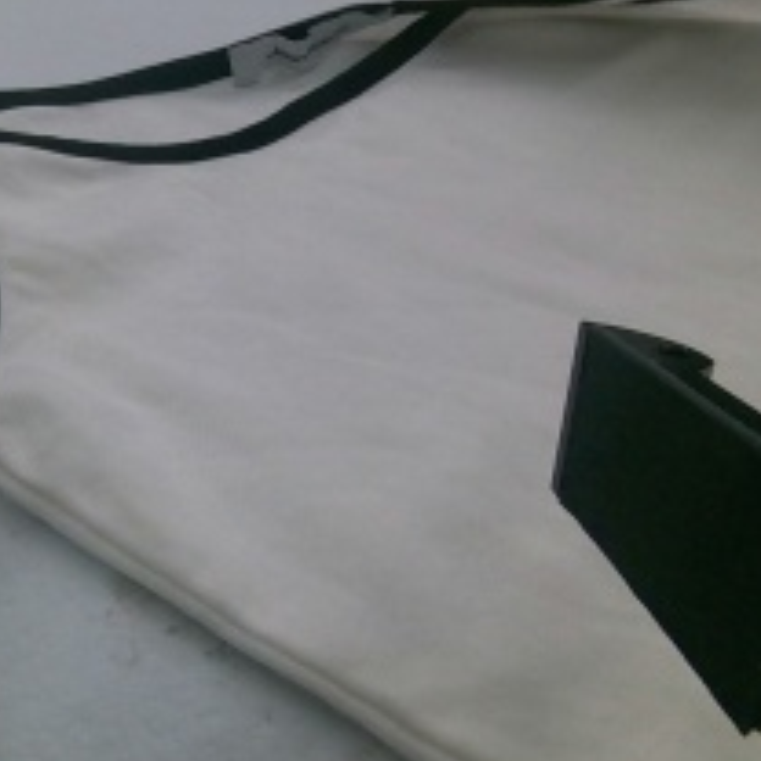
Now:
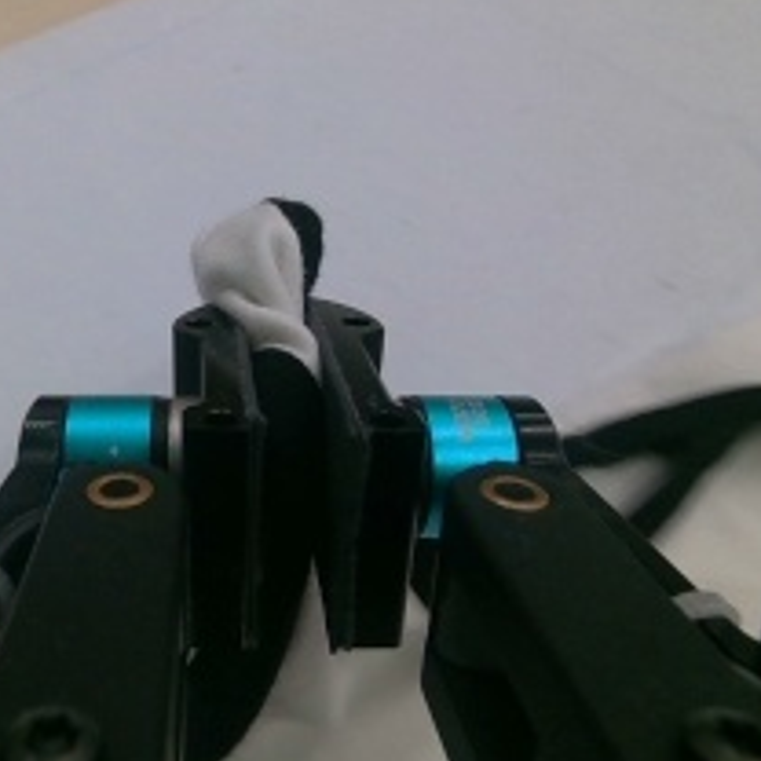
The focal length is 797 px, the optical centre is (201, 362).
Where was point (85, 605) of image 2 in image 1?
on the gripper
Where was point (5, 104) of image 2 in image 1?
out of view
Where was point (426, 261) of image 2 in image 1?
[175, 40]
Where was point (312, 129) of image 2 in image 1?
out of view
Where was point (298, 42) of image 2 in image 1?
out of view
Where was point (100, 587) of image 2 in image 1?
on the gripper
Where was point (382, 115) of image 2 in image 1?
out of view
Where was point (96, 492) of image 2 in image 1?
on the gripper
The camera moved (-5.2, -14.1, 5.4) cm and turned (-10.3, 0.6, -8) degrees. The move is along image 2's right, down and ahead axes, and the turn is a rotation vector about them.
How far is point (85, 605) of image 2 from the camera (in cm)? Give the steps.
Same point in image 1: it moves with the camera, so can't triangulate
Depth by eye ~ 5.9 cm
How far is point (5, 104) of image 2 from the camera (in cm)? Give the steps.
Same point in image 1: out of view, so can't triangulate
Depth by eye ~ 23.6 cm
